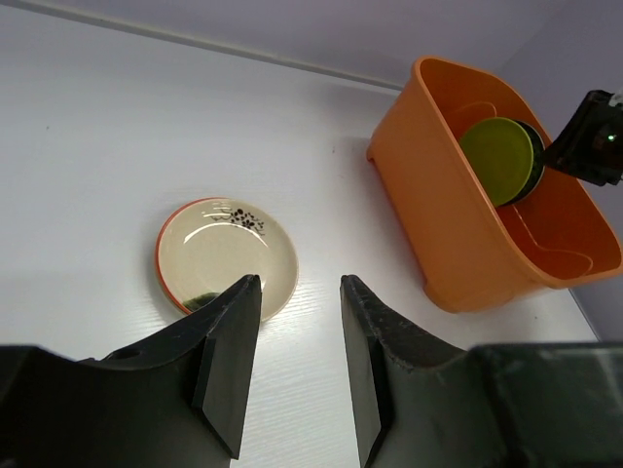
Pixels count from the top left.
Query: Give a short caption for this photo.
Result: Gripper above a plate beside an orange bin
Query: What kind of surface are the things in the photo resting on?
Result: They are resting on a plain, smooth white surface.
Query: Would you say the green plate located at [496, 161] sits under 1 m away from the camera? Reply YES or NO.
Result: YES.
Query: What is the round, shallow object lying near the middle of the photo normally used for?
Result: It is normally used for serving or eating food.
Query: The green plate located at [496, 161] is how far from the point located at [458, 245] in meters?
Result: Roughly 0.228 m.
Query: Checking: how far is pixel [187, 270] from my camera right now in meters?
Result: Roughly 0.403 m.
